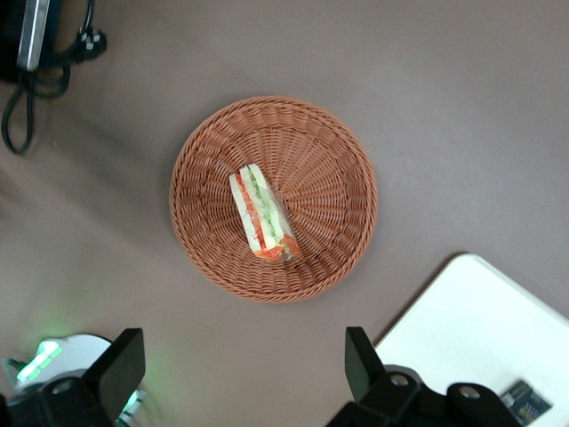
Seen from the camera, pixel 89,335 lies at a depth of 0.594 m.
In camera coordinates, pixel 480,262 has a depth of 0.545 m.
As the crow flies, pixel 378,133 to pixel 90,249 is 0.498 m.
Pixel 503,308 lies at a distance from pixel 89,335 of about 0.701 m.
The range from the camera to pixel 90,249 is 0.569 m.
